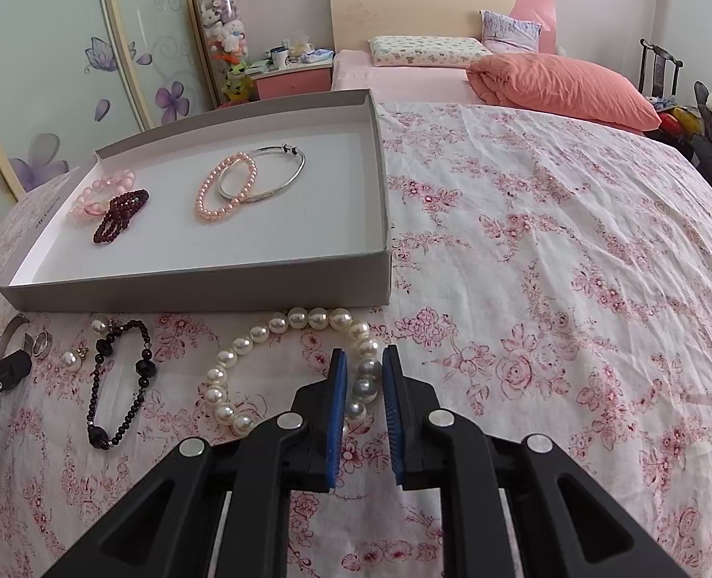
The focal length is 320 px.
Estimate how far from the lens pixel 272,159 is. 231 millimeters
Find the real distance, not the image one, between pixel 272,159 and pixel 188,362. 167 millimeters
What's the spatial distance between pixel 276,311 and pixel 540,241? 149 millimeters
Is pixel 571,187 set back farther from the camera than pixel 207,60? no
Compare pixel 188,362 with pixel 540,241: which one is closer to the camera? pixel 188,362
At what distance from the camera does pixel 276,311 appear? 144 millimeters
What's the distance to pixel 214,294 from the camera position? 133 millimeters
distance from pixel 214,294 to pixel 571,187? 246 millimeters
